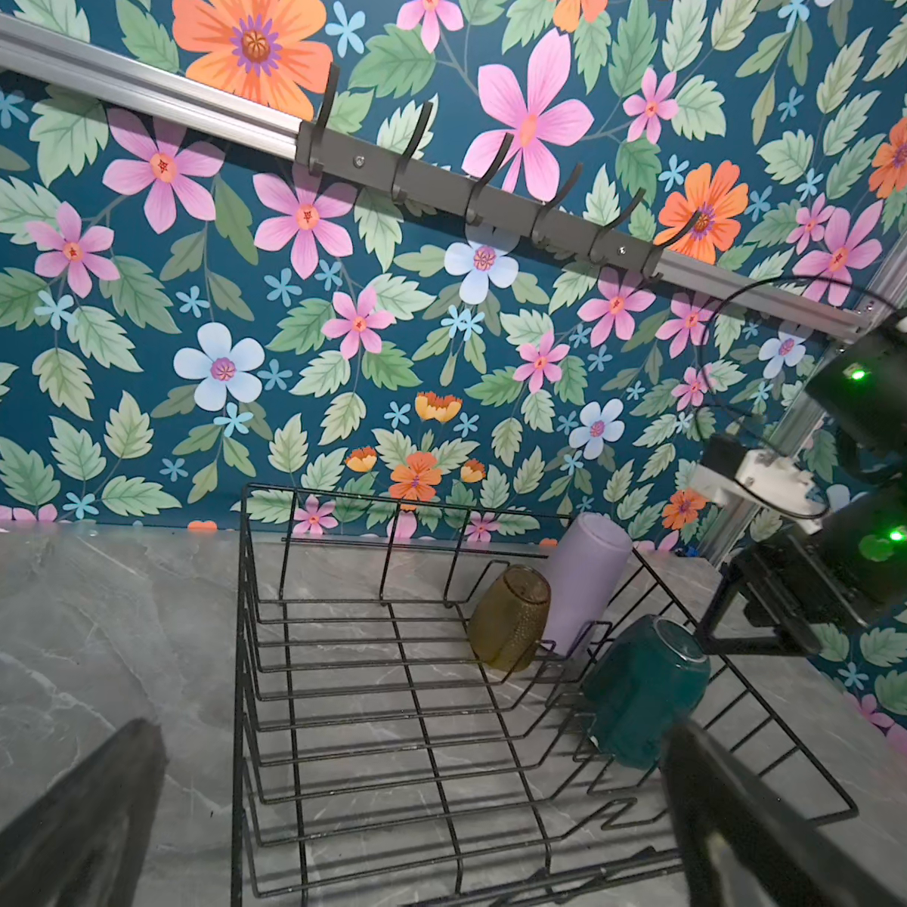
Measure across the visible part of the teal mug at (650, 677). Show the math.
True size ≈ 13.0 cm
Edge pixels: (598, 750), (686, 629)
Size in the image = √((686 − 598)² + (750 − 629)²) = 150 px
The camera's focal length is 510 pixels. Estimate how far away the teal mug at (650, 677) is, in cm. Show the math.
Distance = focal length × true size / size in the image = 510 × 13.0 / 150 = 44.2 cm
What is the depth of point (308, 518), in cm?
65.1
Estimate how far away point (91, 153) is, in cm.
41.2
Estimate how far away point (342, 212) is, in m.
0.489
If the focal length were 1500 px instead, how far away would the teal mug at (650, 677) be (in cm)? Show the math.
Distance = focal length × true size / size in the image = 1500 × 13.0 / 150 = 130.0 cm
